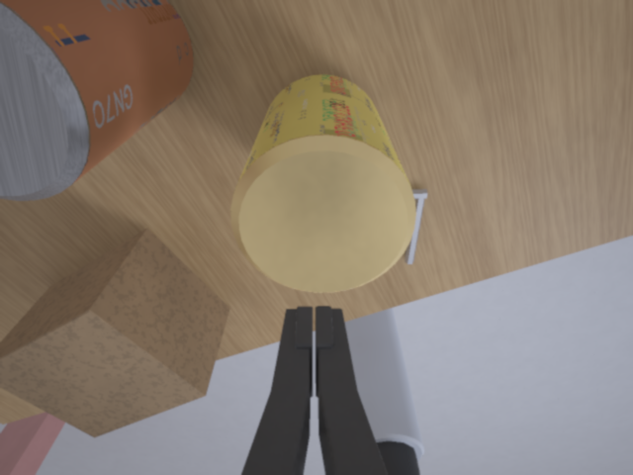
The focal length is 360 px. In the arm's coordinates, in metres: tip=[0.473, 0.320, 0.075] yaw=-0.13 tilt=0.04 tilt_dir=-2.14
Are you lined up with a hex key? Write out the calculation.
Hex key: pixel (419, 207)
Going straight down, the gripper lands at: (315, 260)
Offset right in the picture: about 0.072 m
Offset up in the picture: about -0.035 m (as if seen from straight overhead; perspective puts the point's pixel above the landing spot)
Picture right, in the arm's axes = (cos(yaw), sin(yaw)) = (cos(-0.13), sin(-0.13)) = (0.992, -0.130)
Picture up, in the arm's axes = (-sin(yaw), cos(yaw)) = (0.130, 0.992)
Move = offset right * picture right + offset up * picture up = 0.072 * (0.992, -0.130) + (-0.035) * (0.130, 0.992) = (0.067, -0.044) m
New position = tip + move = (0.473, 0.320) + (0.067, -0.044) = (0.540, 0.276) m
Distance to move = sqrt(0.067^2 + (-0.044)^2) = 0.080 m
Lined up (within 0.02 m)? 0.080 >= 0.02, so no
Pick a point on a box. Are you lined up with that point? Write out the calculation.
Box: pixel (117, 339)
Going straight down, the gripper lands at: (315, 260)
Offset right in the picture: about -0.119 m
Offset up in the picture: about -0.081 m
Picture right, in the arm's axes = (cos(yaw), sin(yaw)) = (cos(-0.13), sin(-0.13)) = (0.992, -0.130)
Picture up, in the arm's axes = (-sin(yaw), cos(yaw)) = (0.130, 0.992)
Move = offset right * picture right + offset up * picture up = -0.119 * (0.992, -0.130) + (-0.081) * (0.130, 0.992) = (-0.129, -0.065) m
New position = tip + move = (0.473, 0.320) + (-0.129, -0.065) = (0.344, 0.255) m
Distance to move = sqrt((-0.129)^2 + (-0.065)^2) = 0.144 m
Lined up (within 0.02 m)? 0.144 >= 0.02, so no
